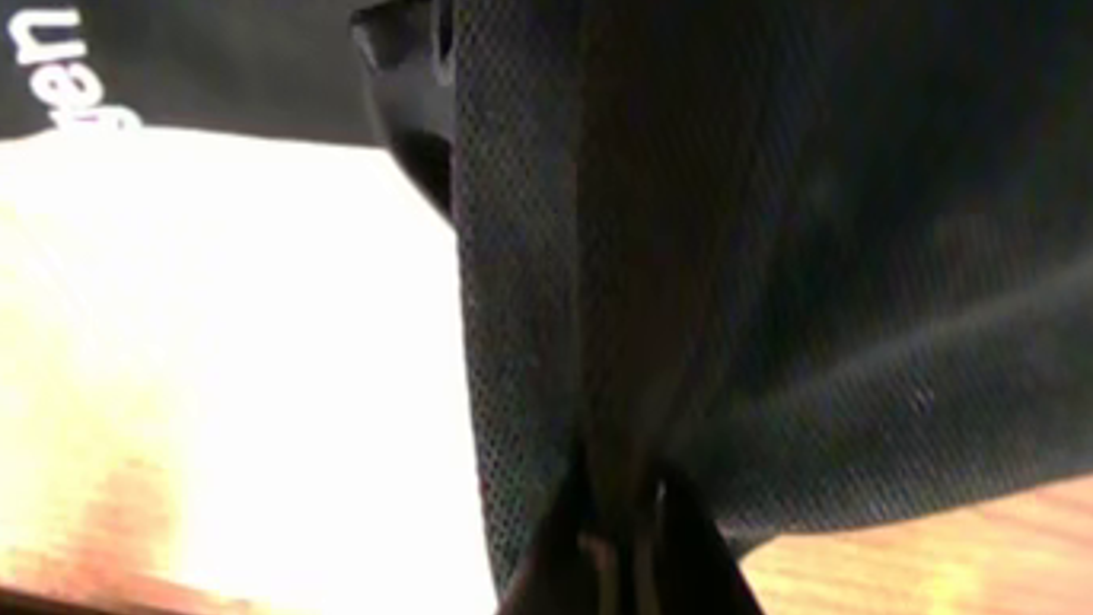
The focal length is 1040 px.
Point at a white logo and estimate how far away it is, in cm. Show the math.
Location: (65, 81)
Endpoints: (29, 10), (99, 128)
Apparent size = sqrt((99 - 29)^2 + (128 - 10)^2) = 137 px
Actual size: about 2.0 cm
Distance from the camera = focal length * actual size / apparent size = 1040 * 2.0 / 137 = 15.2 cm
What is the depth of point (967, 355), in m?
0.152
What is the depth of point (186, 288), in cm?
19.2
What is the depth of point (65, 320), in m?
0.197
